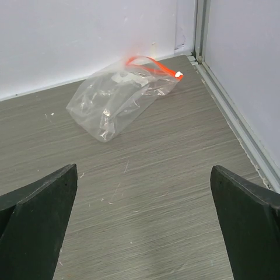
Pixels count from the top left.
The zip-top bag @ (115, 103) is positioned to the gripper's left.
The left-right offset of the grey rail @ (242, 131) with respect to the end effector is twenty-one centimetres to the right.
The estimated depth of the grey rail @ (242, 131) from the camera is forty-eight centimetres.
